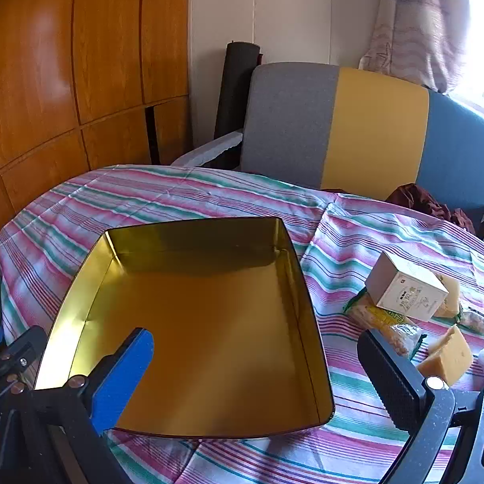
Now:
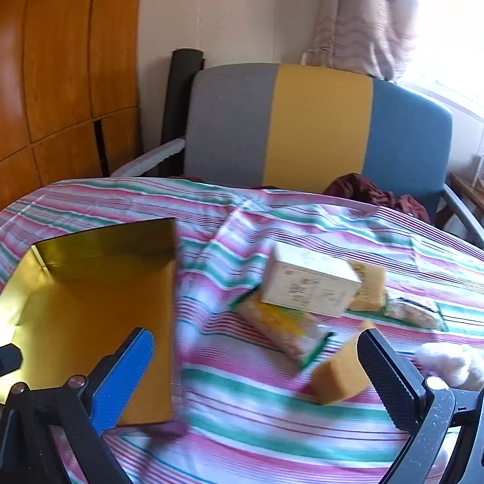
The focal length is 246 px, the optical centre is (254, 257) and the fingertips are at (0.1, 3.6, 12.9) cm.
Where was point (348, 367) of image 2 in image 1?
[449, 363]
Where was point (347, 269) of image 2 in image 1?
[436, 279]
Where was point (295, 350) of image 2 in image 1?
[401, 349]
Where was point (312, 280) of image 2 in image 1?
[416, 288]
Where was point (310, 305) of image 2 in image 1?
[409, 310]
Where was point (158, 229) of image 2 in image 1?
[261, 227]
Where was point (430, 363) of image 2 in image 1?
out of view
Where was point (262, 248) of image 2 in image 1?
[358, 253]
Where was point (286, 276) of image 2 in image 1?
[400, 284]
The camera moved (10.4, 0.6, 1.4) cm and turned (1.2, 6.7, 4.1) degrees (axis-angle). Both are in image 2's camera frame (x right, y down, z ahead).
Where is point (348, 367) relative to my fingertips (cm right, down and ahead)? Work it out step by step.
Match in image 1: (449, 363)
Lens distortion: too large to triangulate
Estimated depth ≈ 17.7 cm
Right of the camera ≈ 7.7 cm
Down from the camera ≈ 9.0 cm
From the fingertips = (right, down, depth) − fingertips = (7.7, 9.0, 17.7) − (0.1, 3.6, 12.9) = (7.6, 5.4, 4.8) cm
Between the fingers? no
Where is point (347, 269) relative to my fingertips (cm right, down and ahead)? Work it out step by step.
Match in image 1: (436, 279)
Lens distortion: too large to triangulate
Estimated depth ≈ 27.2 cm
Right of the camera ≈ 10.8 cm
Down from the camera ≈ 1.4 cm
From the fingertips = (right, down, depth) − fingertips = (10.8, 1.4, 27.2) − (0.1, 3.6, 12.9) = (10.7, -2.2, 14.3) cm
Between the fingers? no
